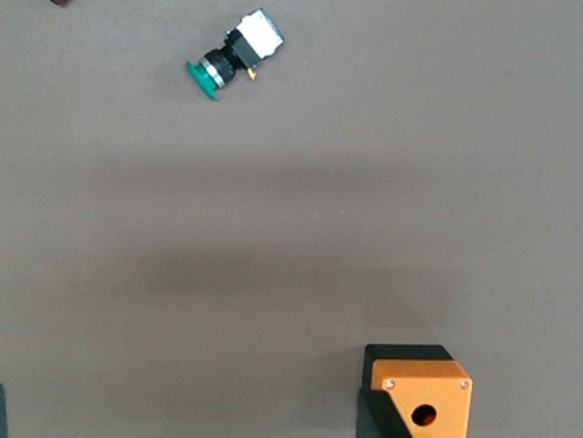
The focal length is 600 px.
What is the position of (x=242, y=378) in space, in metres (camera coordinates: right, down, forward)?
(-0.048, 0.152, 0.577)

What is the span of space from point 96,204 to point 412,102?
0.292m

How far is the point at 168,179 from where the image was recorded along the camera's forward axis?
1.705ft

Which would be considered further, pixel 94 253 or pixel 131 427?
pixel 131 427

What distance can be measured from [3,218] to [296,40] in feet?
0.991

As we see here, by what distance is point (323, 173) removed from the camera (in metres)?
0.535

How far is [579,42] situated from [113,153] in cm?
41.5

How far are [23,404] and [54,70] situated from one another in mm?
319

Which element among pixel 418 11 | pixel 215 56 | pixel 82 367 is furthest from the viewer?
pixel 82 367

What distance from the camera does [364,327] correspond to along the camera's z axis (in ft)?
1.895

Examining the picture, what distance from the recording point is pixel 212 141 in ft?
1.691

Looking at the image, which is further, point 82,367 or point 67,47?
point 82,367

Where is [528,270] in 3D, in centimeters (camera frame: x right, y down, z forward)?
(21.7, 4.7, 58.2)

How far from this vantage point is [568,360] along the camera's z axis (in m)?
0.611

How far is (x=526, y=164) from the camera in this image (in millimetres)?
555

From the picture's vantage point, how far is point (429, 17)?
0.511 m

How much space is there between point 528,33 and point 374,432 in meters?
0.477

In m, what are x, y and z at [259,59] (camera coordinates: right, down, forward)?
(-0.026, -0.129, 0.475)

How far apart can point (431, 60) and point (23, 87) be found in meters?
0.351

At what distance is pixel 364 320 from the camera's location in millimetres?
575

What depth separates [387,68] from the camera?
1.700 ft

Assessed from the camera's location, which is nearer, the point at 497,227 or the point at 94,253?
the point at 94,253

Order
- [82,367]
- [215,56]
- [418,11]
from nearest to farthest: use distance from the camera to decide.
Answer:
[215,56], [418,11], [82,367]
